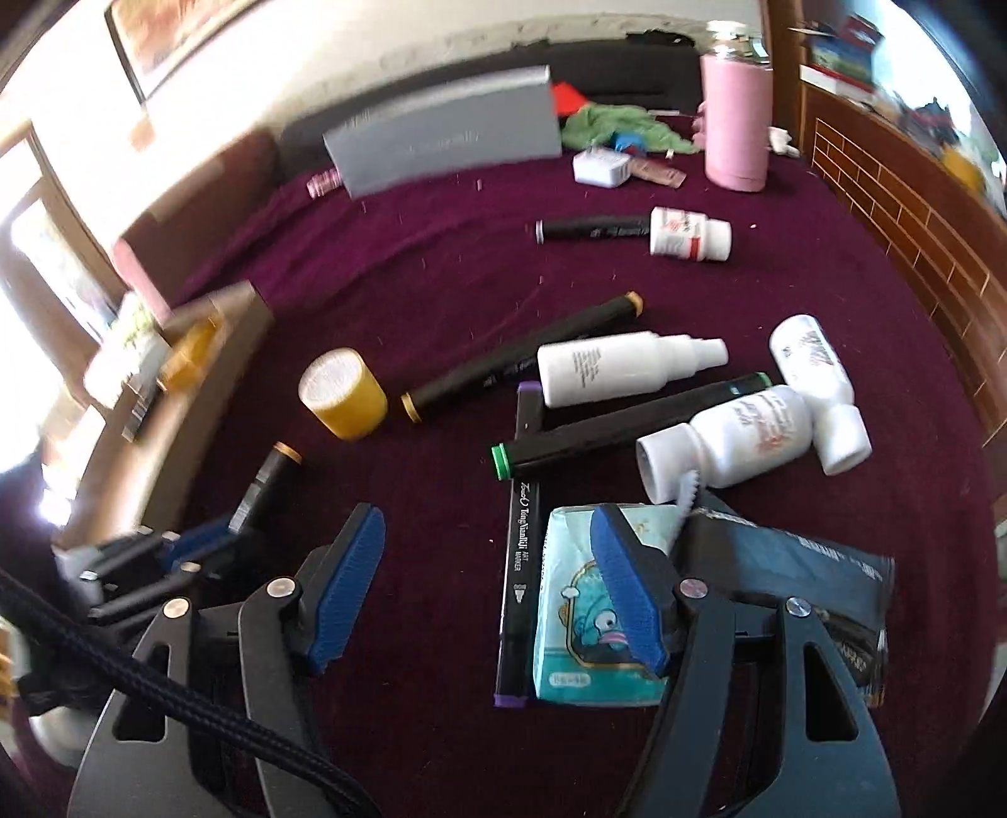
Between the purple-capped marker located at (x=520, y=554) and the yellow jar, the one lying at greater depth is the yellow jar.
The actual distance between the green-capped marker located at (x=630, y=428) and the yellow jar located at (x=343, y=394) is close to 13 cm.
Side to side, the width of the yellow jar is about 4 cm.
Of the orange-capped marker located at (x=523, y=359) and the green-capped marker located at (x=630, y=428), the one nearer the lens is the green-capped marker.
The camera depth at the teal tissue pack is 11 cm.
